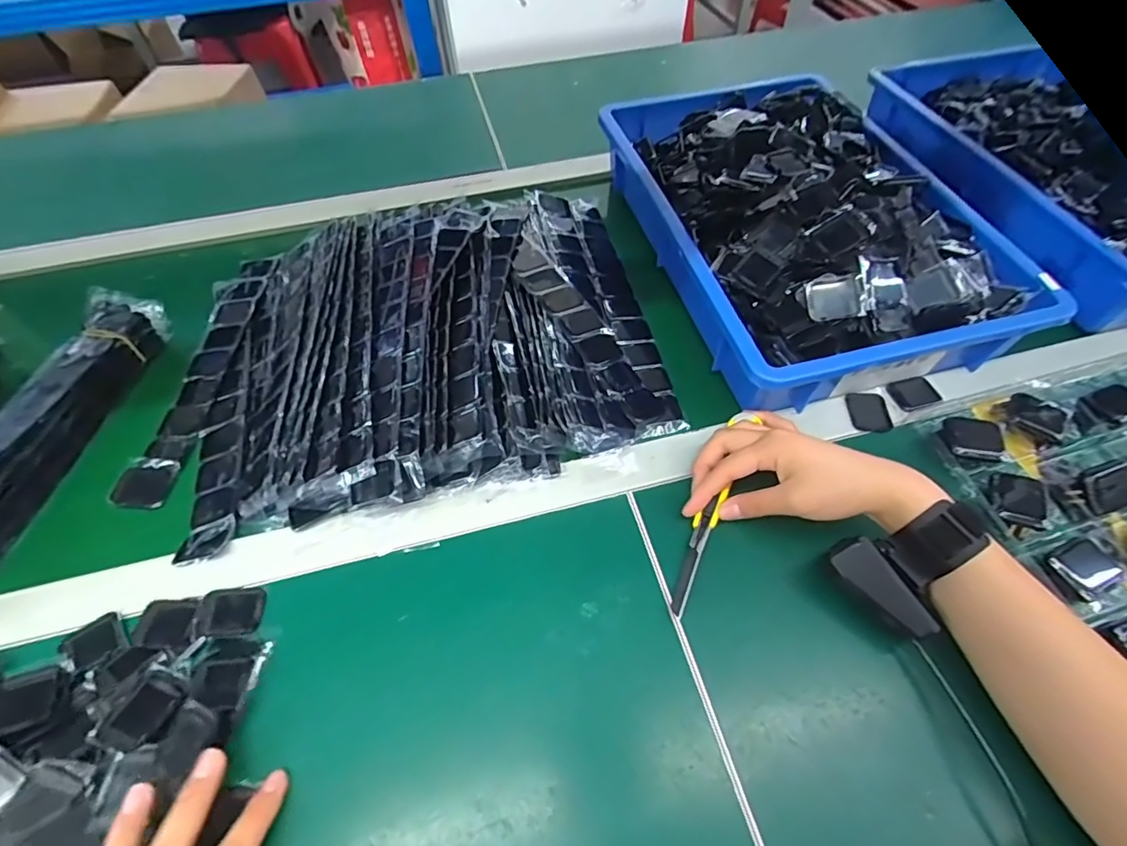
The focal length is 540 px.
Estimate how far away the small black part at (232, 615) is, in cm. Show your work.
Edges: (200, 612), (264, 612)
Physical size ≈ 4.6 cm
Size in the image = 264 - 200 = 64 px
Distance from the camera = focal length × physical size / size in the image = 540 × 4.6 / 64 = 38.8 cm
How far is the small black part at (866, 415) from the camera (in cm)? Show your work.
Edges: (845, 395), (893, 428)
Physical size ≈ 5.0 cm
Size in the image = √((893 - 845)² + (428 - 395)²) = 58 px
Distance from the camera = focal length × physical size / size in the image = 540 × 5.0 / 58 = 46.6 cm
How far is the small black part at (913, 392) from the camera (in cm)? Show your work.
Edges: (885, 387), (941, 399)
Physical size ≈ 5.1 cm
Size in the image = √((941 - 885)² + (399 - 387)²) = 57 px
Distance from the camera = focal length × physical size / size in the image = 540 × 5.1 / 57 = 48.3 cm
